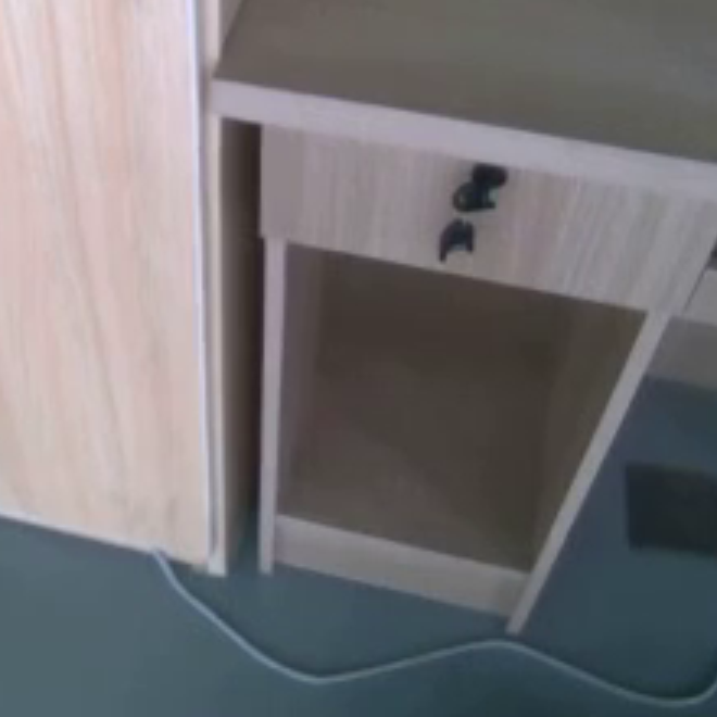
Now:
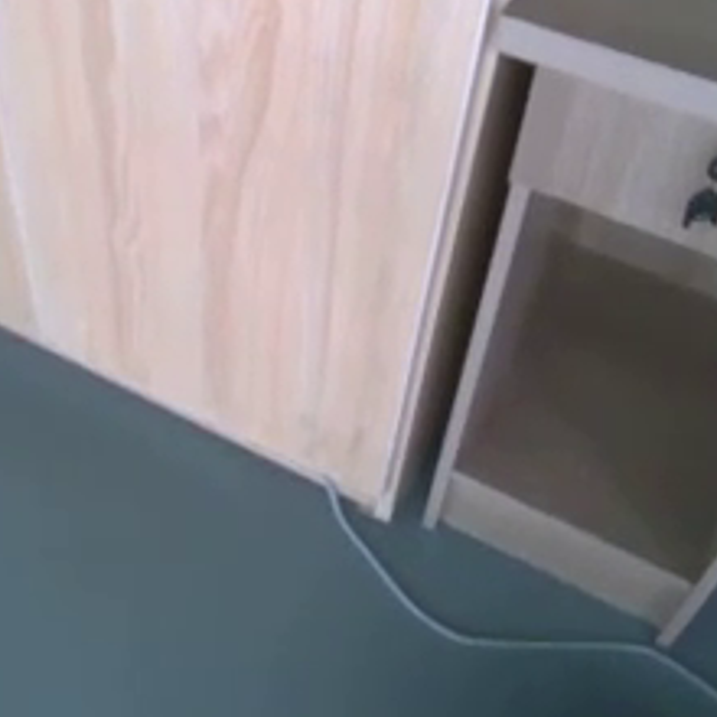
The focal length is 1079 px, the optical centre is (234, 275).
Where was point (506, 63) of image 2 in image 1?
[229, 125]
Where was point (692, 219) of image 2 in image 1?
[449, 250]
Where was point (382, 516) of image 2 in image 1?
[217, 571]
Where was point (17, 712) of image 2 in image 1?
out of view
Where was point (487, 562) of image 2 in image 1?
[329, 592]
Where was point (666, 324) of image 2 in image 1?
[455, 313]
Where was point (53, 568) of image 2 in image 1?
out of view
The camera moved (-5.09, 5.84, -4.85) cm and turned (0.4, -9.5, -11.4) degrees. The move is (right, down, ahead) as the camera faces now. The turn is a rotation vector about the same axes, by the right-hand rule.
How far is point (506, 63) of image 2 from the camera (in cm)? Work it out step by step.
Same point in image 1: (229, 125)
Lens distortion: small
With the camera's turn undone = (229, 125) rotated by (-0.4, 9.5, 11.4) degrees = (438, 150)
Disparity in y = 150 - 63 = 87 px
Pixels from centre = 150 - 275 = -125 px
Depth = (focal length * move down - pixels from centre * move ahead) / disparity = (1079 * 5.84 - (-125) * (-4.85)) / 87 = (6301.36 - 606.25) / 87 = 5695.11 / 87 = 65.5 cm
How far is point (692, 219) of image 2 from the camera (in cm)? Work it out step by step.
Same point in image 1: (449, 250)
Lens distortion: small
With the camera's turn undone = (449, 250) rotated by (-0.4, 9.5, 11.4) degrees = (642, 320)
Disparity in y = 320 - 219 = 101 px
Pixels from centre = 320 - 275 = 45 px
Depth = (focal length * move down - pixels from centre * move ahead) / disparity = (1079 * 5.84 - 45 * (-4.85)) / 101 = (6301.36 - (-218.25)) / 101 = 6519.61 / 101 = 64.6 cm
